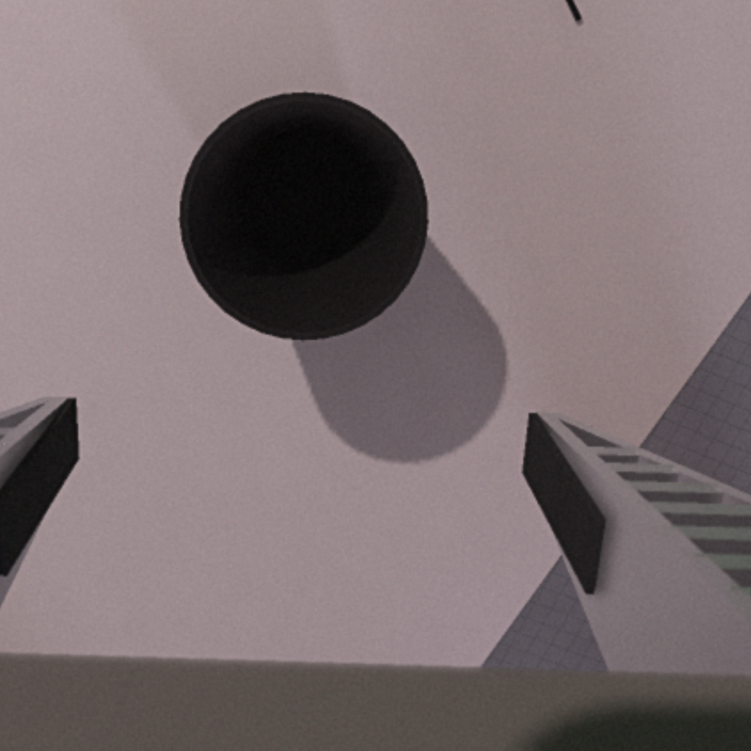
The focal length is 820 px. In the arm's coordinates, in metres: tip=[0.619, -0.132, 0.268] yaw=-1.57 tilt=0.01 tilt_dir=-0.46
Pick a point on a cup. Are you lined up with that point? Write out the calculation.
Cup: at (303, 216)
Spot straight below the gripper: (307, 206)
Offset right in the picture: about -0.002 m
Offset up in the picture: about -0.004 m
Picture right, in the arm's axes = (cos(yaw), sin(yaw)) = (cos(-1.57), sin(-1.57)) = (0.001, -1.000)
Picture up, in the arm's axes = (-sin(yaw), cos(yaw)) = (1.000, 0.001)
Move = offset right * picture right + offset up * picture up = -0.002 * (0.001, -1.000) + (-0.004) * (1.000, 0.001) = (-0.004, 0.002) m
Target = tip + move = (0.619, -0.132) + (-0.004, 0.002) = (0.615, -0.130) m
Distance to move = sqrt((-0.004)^2 + 0.002^2) = 0.004 m
Lined up (within 0.02 m)? 0.004 < 0.02, so yes
